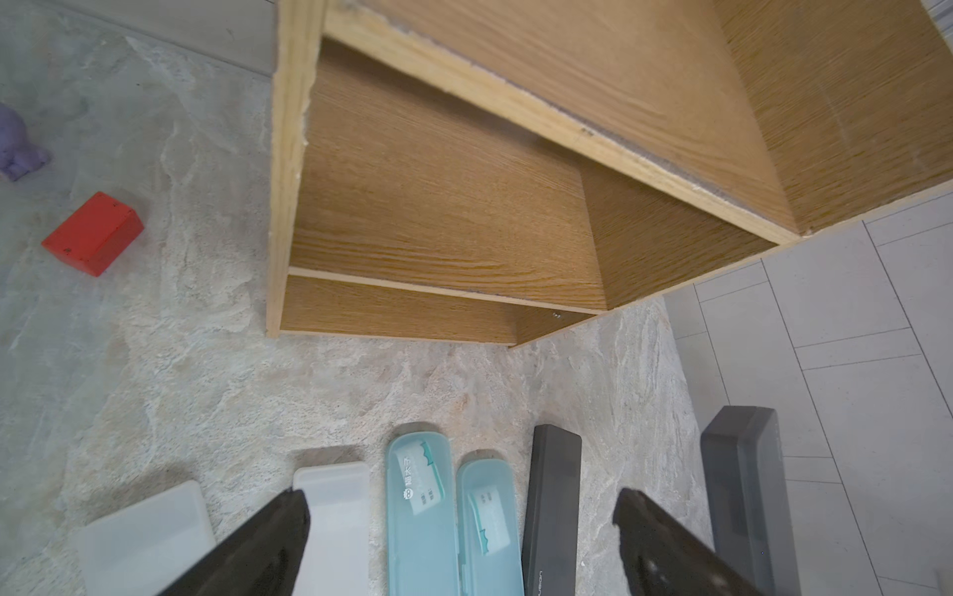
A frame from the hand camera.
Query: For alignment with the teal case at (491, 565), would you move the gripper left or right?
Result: Looks like right.
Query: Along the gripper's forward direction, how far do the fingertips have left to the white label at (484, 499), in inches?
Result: That'd be 7.5 in.
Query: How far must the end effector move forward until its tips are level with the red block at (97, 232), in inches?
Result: Close to 8.1 in.
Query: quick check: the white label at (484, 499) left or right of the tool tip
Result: Right, I think.
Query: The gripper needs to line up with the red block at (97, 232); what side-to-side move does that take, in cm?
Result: I'd say 29.5 cm left.
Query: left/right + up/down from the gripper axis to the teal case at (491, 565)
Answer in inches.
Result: Move 1.2 in right and 12.3 in down.
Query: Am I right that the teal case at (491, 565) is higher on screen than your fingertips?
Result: No.
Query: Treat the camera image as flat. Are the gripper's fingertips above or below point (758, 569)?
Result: In the camera image, the gripper's fingertips are above point (758, 569).
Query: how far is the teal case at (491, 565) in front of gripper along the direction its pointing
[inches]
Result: 5.8 in or so.
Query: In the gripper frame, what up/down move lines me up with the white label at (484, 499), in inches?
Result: Shift 10.6 in down.
